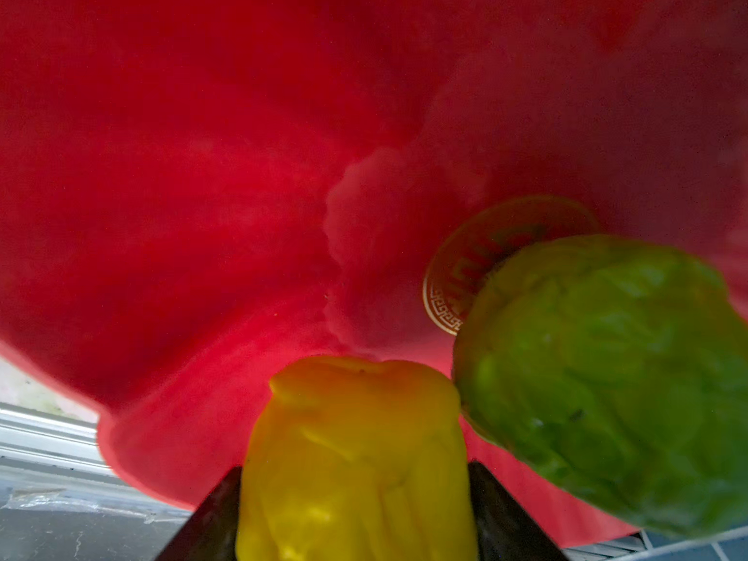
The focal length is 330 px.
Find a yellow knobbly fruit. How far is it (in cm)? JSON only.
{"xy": [356, 493], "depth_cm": 6.7}
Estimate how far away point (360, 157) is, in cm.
8.2
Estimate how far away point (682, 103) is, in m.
0.08
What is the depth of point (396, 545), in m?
0.07
